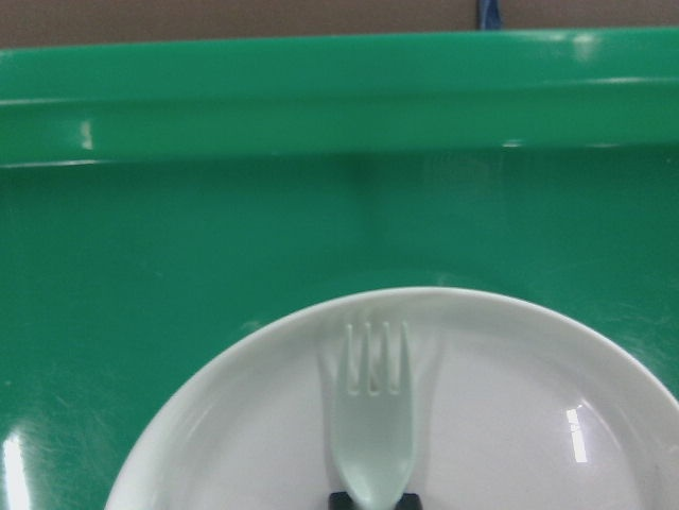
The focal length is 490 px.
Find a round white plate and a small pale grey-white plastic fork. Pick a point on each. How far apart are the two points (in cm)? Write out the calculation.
Round white plate: pixel (538, 414), depth ≈ 15.1 cm
Small pale grey-white plastic fork: pixel (373, 420), depth ≈ 14.8 cm
Difference across the image ≈ 5.1 cm
Depth difference = 15.1 - 14.8 = 0.3 cm
Total distance = √(difference across the image² + depth difference²) = √(5.1² + 0.3²) = 5.1 cm
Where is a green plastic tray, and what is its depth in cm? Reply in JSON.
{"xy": [198, 190], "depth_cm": 15.1}
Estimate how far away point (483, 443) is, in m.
0.152
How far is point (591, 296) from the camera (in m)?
0.157
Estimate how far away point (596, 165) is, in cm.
15.2
